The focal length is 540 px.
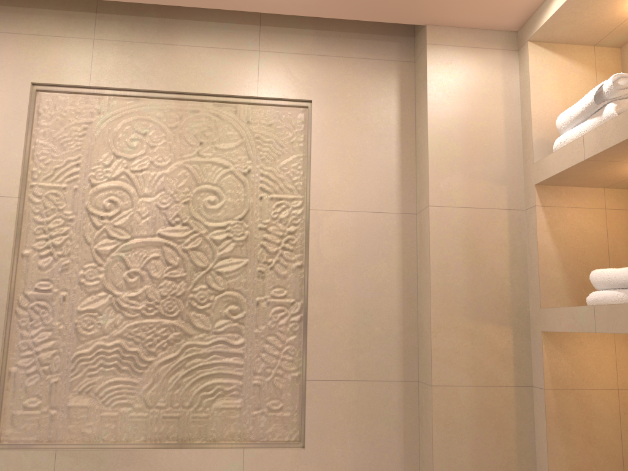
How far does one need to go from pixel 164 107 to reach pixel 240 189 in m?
0.44

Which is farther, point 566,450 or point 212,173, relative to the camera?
point 212,173

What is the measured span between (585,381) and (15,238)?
81.9 inches

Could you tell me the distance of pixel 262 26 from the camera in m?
2.20

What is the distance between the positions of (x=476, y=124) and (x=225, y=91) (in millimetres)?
978

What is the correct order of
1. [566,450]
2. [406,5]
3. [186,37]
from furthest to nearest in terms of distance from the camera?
[186,37]
[406,5]
[566,450]

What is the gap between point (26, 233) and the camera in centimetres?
200

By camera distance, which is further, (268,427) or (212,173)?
(212,173)

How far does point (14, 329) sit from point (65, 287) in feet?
0.73

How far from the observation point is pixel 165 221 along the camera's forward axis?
2059mm

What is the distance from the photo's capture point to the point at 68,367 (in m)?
1.94

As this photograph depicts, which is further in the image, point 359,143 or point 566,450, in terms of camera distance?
point 359,143

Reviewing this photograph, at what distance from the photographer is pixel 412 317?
6.80 feet

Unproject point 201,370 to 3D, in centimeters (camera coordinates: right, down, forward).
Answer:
(-41, 49, 199)

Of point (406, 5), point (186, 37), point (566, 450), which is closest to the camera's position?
point (566, 450)

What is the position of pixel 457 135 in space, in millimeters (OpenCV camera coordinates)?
(543, -376, 2052)

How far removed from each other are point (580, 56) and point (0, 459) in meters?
2.54

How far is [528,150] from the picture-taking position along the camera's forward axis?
6.65ft

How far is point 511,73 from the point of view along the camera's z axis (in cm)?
212

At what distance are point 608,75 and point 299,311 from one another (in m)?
1.48

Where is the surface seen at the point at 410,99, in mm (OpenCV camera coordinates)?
(394, -556, 2218)

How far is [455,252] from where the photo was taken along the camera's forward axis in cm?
198

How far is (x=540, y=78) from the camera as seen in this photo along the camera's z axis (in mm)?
2043
